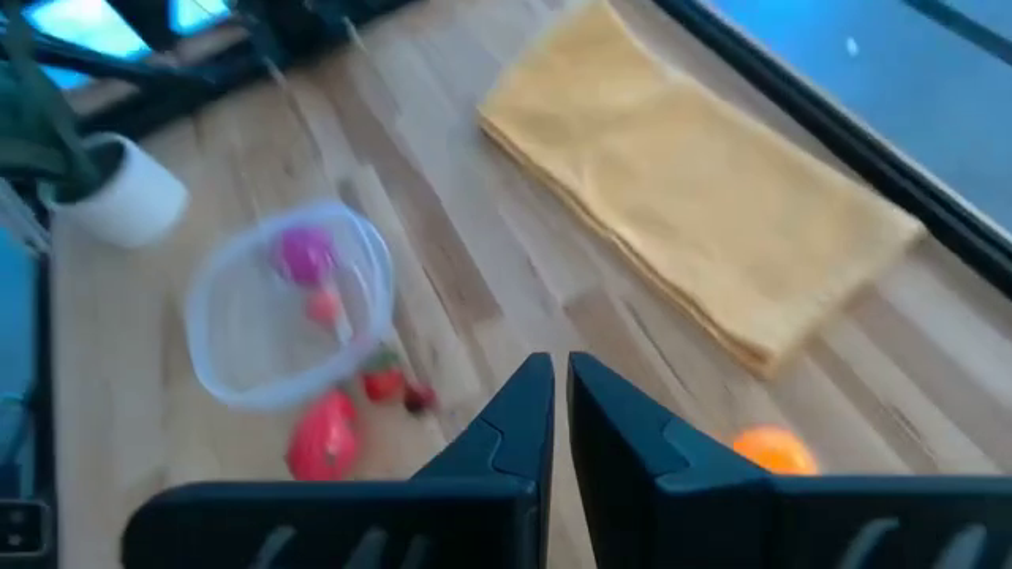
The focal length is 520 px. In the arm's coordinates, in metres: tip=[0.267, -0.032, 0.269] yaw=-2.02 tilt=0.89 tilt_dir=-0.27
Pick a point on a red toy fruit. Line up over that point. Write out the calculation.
Red toy fruit: at (321, 455)
Where the gripper would land: (610, 515)
Gap right in the image ~ -0.200 m
Gap up in the image ~ 0.038 m
Image right, in the arm's axes = (cos(yaw), sin(yaw)) = (cos(-2.02), sin(-2.02)) = (-0.434, -0.901)
Image up, in the arm's axes = (-sin(yaw), cos(yaw)) = (0.901, -0.434)
Move = gap right * image right + gap up * image up = -0.200 * (-0.434, -0.901) + 0.038 * (0.901, -0.434) = (0.121, 0.164) m
Target = tip + move = (0.267, -0.032) + (0.121, 0.164) = (0.388, 0.132) m
Length of the move = sqrt(0.121**2 + 0.164**2) = 0.204 m
Lined up already (within 0.02 m)? 0.204 >= 0.02, so no
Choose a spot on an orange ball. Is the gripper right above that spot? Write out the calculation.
Orange ball: at (767, 444)
Where the gripper would land: (610, 515)
Gap right in the image ~ 0.106 m
Gap up in the image ~ 0.039 m
Image right, in the arm's axes = (cos(yaw), sin(yaw)) = (cos(-2.02), sin(-2.02)) = (-0.434, -0.901)
Image up, in the arm's axes = (-sin(yaw), cos(yaw)) = (0.901, -0.434)
Move = gap right * image right + gap up * image up = 0.106 * (-0.434, -0.901) + 0.039 * (0.901, -0.434) = (-0.011, -0.112) m
Target = tip + move = (0.267, -0.032) + (-0.011, -0.112) = (0.256, -0.144) m
Length of the move = sqrt((-0.011)**2 + (-0.112)**2) = 0.113 m
Lined up (within 0.02 m)? 0.113 >= 0.02, so no
